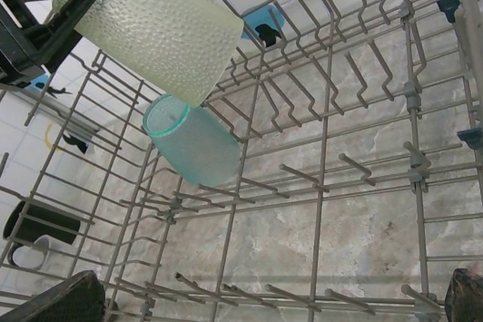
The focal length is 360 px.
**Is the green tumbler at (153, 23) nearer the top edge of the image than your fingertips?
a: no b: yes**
b

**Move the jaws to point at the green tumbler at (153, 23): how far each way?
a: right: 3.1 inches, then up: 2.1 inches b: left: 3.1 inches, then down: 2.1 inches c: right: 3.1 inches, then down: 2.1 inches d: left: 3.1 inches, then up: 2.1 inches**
d

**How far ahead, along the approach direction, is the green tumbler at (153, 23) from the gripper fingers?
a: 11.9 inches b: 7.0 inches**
b

